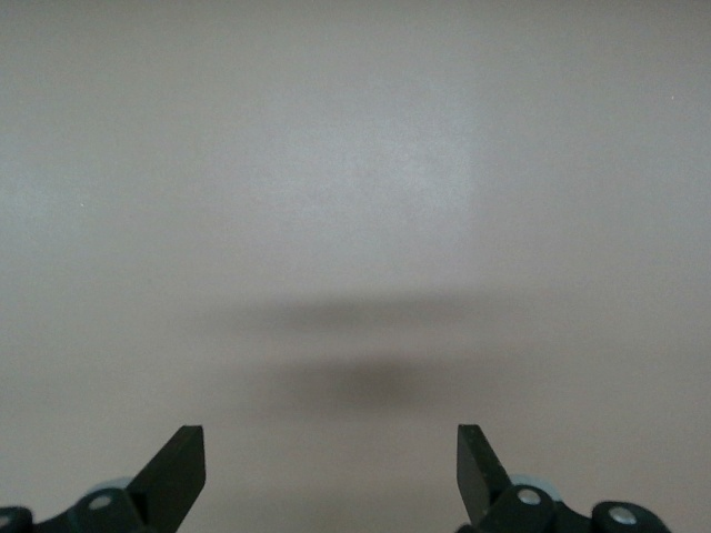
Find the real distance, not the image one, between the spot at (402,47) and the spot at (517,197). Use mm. 176 mm
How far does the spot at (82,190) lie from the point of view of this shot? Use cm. 41.9 cm
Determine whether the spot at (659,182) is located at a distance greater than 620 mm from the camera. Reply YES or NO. NO
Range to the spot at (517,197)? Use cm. 40.6 cm
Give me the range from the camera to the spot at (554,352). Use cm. 41.7 cm
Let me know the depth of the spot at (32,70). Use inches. 16.2 in
